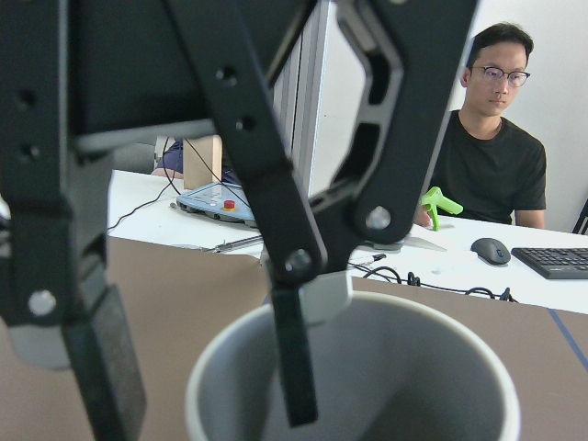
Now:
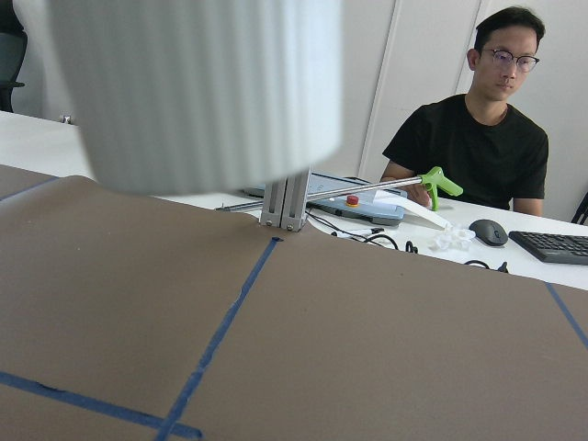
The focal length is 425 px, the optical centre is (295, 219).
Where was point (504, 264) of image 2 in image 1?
[507, 289]
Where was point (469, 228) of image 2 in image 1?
[471, 248]
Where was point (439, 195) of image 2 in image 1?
[440, 214]
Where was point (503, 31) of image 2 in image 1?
[492, 48]
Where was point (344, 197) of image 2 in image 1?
hidden
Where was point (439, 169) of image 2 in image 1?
[438, 189]
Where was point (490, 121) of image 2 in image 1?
[485, 135]
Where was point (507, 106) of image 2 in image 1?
[501, 119]
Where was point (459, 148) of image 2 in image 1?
[457, 164]
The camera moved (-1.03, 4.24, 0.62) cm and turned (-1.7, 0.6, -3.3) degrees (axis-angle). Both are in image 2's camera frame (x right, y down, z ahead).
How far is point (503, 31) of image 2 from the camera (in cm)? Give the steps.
Match in image 1: (492, 48)
Lens distortion: small
Corrected for the turn = (492, 48) rotated by (1.7, -0.6, 3.3) degrees = (499, 46)
Parallax in y = 46 - 31 = 15 px
Pixels from centre = 46 - 219 = -173 px
Depth = (focal length * move down - pixels from centre * move ahead) / parallax = (425 * 4.24 - (-173) * 0.62) / 15 = (1802 - (-107.26)) / 15 = 1909.26 / 15 = 127.3 cm
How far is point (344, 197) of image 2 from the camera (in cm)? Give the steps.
Match in image 1: hidden, so can't triangulate
Depth ≈ 104.0 cm
